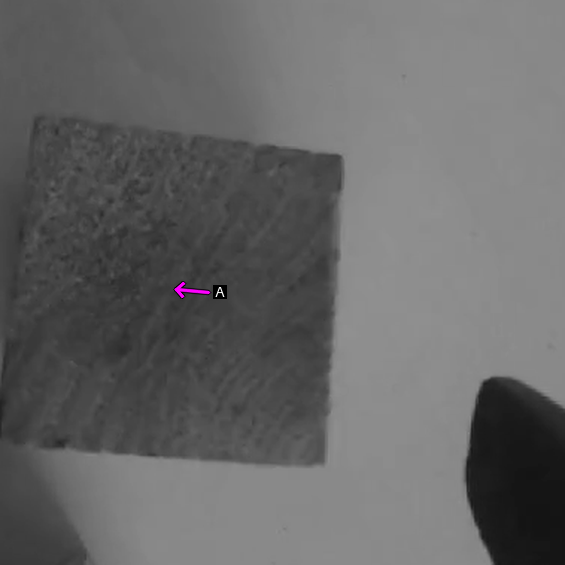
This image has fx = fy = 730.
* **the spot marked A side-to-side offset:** Left: 3 mm
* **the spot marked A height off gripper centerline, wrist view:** Up: 23 mm
